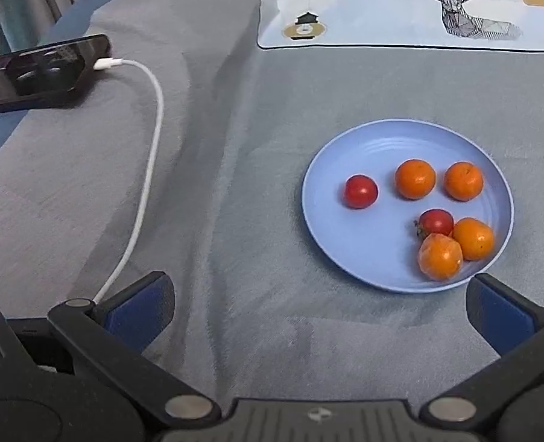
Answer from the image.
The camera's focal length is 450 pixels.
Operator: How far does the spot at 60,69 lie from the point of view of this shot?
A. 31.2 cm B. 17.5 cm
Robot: A
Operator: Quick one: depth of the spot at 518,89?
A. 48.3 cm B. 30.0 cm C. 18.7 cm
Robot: A
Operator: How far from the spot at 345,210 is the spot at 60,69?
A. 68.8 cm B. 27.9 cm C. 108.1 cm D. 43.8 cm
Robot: B
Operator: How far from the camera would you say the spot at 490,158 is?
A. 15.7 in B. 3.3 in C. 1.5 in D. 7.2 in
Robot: A
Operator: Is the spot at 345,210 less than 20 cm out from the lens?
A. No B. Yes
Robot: A
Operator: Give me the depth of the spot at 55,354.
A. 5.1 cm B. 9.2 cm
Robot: B
